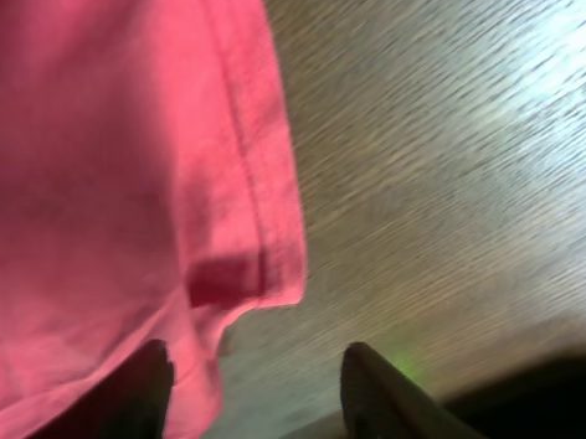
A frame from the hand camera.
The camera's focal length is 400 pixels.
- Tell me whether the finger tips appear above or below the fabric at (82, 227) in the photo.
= below
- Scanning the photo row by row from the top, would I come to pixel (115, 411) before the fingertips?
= no
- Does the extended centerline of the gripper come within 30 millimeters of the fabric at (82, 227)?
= no
